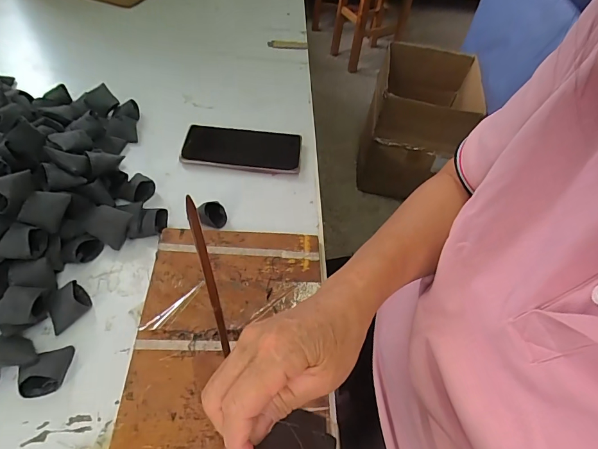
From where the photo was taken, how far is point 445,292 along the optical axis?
31.4 centimetres

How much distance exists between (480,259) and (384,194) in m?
1.253

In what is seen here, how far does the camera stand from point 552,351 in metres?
0.228

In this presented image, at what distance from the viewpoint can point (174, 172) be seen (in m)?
0.506

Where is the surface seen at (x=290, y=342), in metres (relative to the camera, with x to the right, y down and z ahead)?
(-0.004, 0.066, 0.213)

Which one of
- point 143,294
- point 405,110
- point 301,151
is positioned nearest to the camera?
point 143,294

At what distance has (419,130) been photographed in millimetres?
1309

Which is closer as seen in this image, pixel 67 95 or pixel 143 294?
pixel 143 294

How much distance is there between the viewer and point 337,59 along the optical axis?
2107mm

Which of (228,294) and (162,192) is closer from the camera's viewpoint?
(228,294)

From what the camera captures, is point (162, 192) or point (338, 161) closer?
point (162, 192)

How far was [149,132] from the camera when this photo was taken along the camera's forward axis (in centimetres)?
56.3

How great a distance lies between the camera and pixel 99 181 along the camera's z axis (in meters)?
0.432

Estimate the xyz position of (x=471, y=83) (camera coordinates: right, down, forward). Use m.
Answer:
(0.671, -0.549, 1.492)

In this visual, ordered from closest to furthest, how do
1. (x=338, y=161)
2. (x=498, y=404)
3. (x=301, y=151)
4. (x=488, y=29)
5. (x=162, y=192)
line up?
(x=498, y=404) → (x=162, y=192) → (x=301, y=151) → (x=488, y=29) → (x=338, y=161)

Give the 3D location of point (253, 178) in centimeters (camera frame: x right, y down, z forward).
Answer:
(-6.0, -6.1, 51.4)

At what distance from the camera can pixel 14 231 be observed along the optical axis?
366 millimetres

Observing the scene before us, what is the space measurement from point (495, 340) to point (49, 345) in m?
0.380

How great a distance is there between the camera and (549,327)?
0.749 ft

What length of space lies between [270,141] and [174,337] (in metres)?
0.311

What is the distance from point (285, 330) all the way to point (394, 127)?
47.28 inches

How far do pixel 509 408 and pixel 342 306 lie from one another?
13.2 cm

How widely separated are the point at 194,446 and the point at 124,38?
88.2 cm
